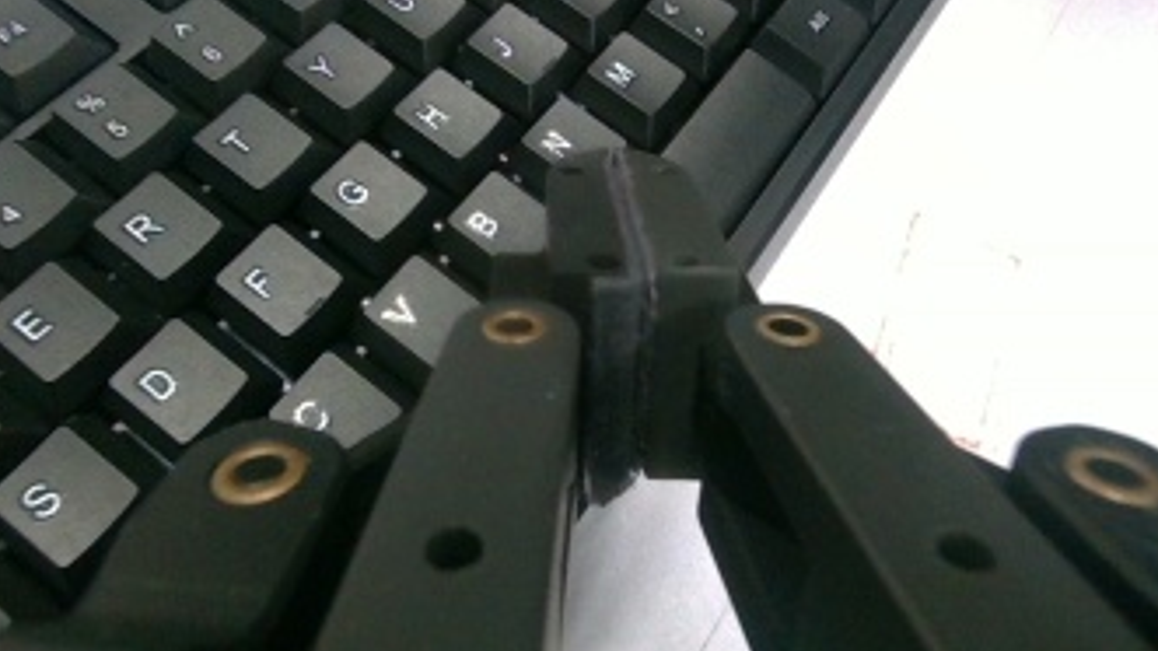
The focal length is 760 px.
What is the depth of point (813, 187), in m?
0.151
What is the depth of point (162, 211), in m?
0.110
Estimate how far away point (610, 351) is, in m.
0.085
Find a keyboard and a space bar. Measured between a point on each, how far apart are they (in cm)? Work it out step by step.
Keyboard: pixel (176, 176), depth ≈ 11.5 cm
Space bar: pixel (729, 148), depth ≈ 13.0 cm
Difference across the image ≈ 8.8 cm
Depth difference = 13.0 − 11.5 = 1.5 cm
Straight-line distance = √(difference across the image² + depth difference²) = √(8.8² + 1.5²) = 8.9 cm
